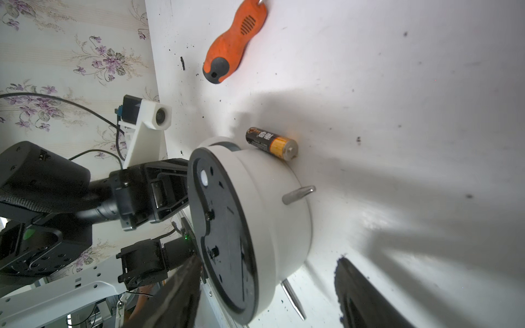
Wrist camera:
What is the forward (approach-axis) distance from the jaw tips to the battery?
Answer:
6.0 cm
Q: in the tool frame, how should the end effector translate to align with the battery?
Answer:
0.4 cm to the right; 4.1 cm up
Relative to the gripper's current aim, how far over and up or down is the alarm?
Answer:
0.8 cm to the left; 1.4 cm up
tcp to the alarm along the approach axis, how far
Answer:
1.2 cm
